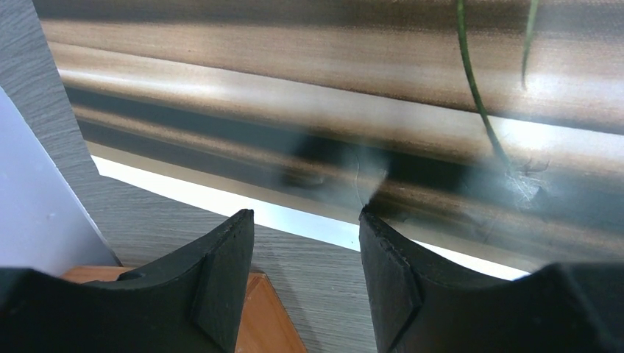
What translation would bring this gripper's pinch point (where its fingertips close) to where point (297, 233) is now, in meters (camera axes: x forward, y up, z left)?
(0.028, -0.013, 0.005)

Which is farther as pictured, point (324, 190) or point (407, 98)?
point (324, 190)

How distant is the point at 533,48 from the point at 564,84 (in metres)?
0.015

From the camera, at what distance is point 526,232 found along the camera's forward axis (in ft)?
0.413

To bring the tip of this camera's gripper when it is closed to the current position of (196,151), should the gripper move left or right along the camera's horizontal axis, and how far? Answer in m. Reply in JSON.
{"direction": "left", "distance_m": 0.062}

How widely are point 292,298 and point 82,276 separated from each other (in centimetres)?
24.7

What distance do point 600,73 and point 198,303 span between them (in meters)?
0.129

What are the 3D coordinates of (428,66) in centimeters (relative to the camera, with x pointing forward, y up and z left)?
(10.9, 3.9, -4.0)

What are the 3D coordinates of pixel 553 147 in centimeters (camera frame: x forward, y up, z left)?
(10.6, 1.1, -8.2)

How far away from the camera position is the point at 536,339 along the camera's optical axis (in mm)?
39

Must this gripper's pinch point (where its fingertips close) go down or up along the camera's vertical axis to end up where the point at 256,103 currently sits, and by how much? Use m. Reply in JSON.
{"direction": "up", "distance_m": 0.052}

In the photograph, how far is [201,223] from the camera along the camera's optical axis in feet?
0.692

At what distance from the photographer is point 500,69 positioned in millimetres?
102

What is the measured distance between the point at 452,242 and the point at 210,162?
0.424 feet

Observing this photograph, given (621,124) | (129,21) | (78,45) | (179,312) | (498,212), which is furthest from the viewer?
(78,45)

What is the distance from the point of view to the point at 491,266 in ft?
0.457

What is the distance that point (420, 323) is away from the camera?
0.226ft

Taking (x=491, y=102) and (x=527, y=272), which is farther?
(x=527, y=272)

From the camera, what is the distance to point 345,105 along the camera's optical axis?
0.129 metres

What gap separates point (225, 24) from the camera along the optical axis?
13.1 cm

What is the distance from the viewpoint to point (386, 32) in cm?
10.9

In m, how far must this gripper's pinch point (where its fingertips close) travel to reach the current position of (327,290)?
0.069

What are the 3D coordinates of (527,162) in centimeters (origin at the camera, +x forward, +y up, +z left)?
(11.2, 0.6, -7.7)

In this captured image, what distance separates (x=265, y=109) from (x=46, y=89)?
163 mm

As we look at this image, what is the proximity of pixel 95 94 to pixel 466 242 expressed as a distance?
216 millimetres

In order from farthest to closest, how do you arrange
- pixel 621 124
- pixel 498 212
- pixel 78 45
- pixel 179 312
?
pixel 78 45 > pixel 498 212 > pixel 621 124 > pixel 179 312

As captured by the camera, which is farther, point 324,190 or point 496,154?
point 324,190
